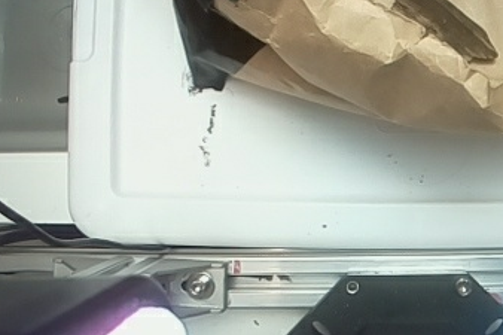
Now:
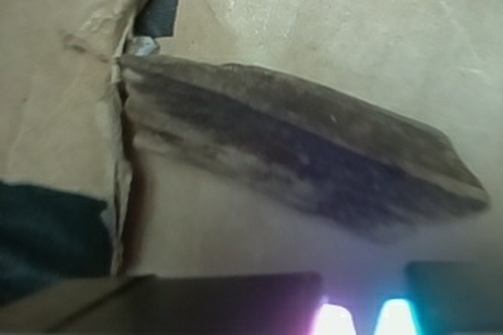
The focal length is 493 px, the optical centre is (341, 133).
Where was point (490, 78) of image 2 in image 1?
out of view
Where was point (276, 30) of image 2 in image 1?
out of view
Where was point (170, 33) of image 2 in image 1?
out of view
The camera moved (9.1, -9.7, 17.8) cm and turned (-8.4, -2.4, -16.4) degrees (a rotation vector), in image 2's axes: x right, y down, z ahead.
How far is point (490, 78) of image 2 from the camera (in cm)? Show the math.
In image 1: out of view, so can't triangulate
Depth by eye: about 9.7 cm
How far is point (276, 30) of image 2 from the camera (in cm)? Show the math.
In image 1: out of view, so can't triangulate
Depth by eye: about 9.7 cm
